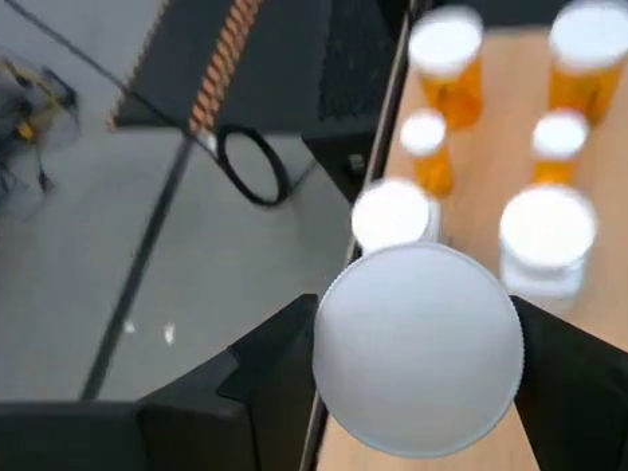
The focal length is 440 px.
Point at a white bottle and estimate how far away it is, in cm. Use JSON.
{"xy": [549, 214], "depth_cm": 18.7}
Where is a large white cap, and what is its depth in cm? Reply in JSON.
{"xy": [417, 353], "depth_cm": 8.9}
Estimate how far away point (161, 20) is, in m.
2.034
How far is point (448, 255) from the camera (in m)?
0.091
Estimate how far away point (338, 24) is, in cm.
86.1
